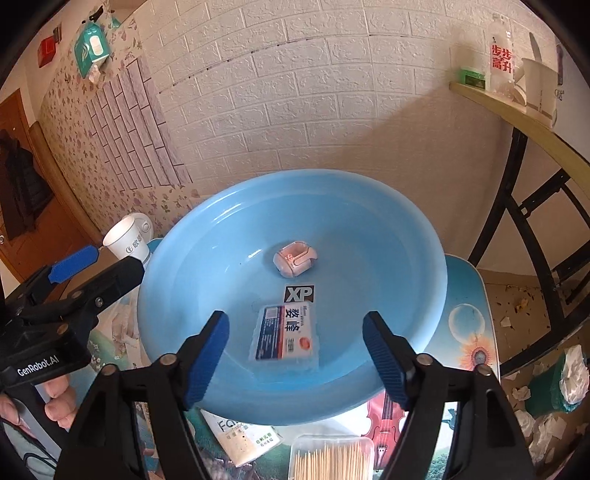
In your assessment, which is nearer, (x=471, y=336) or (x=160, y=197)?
(x=471, y=336)

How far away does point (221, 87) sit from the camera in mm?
492

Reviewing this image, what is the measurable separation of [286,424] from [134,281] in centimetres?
11.4

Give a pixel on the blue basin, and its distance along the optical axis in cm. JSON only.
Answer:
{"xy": [424, 259], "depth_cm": 14.5}

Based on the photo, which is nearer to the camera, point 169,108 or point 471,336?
point 471,336

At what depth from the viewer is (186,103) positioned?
0.546 metres

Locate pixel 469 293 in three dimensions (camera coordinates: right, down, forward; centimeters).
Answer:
(20.2, 4.6, 20.3)

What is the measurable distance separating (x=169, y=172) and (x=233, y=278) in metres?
0.795

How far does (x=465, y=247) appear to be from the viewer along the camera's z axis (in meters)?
0.638

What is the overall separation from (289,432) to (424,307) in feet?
0.486

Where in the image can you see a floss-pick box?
(285, 332)

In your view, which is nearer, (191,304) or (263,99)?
(191,304)

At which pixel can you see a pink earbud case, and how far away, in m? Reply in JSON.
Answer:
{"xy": [294, 259], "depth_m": 0.250}

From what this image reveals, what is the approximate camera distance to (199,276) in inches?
8.98

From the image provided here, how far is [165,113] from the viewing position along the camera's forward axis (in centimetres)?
58.3

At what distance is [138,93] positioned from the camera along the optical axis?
522 mm

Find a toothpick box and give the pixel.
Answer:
(332,458)

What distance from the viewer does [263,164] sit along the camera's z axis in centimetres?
67.0

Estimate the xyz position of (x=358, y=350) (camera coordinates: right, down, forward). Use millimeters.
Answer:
(56, 87, 184)

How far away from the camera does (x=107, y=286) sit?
8.6 centimetres

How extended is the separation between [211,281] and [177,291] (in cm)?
5.2
